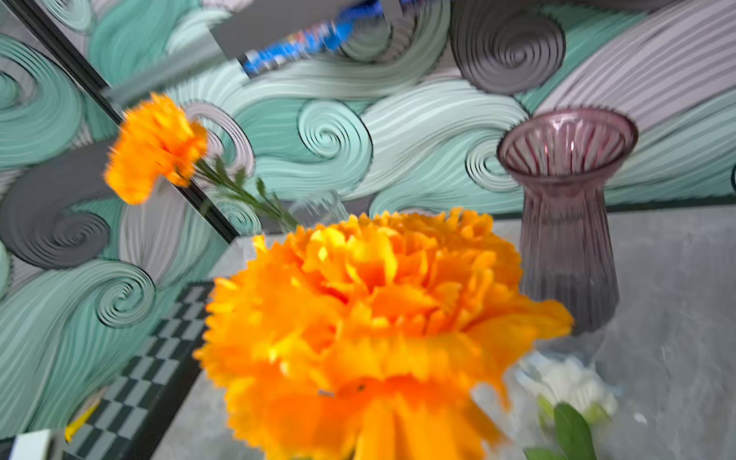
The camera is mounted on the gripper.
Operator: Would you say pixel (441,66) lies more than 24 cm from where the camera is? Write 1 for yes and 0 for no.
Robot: 1
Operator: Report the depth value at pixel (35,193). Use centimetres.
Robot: 56.5
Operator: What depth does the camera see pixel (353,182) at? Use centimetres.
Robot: 60.6
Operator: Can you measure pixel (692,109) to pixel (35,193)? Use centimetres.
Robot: 103.1
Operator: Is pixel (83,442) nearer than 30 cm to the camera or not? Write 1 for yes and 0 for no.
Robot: 0
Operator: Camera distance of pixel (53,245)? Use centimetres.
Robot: 58.4
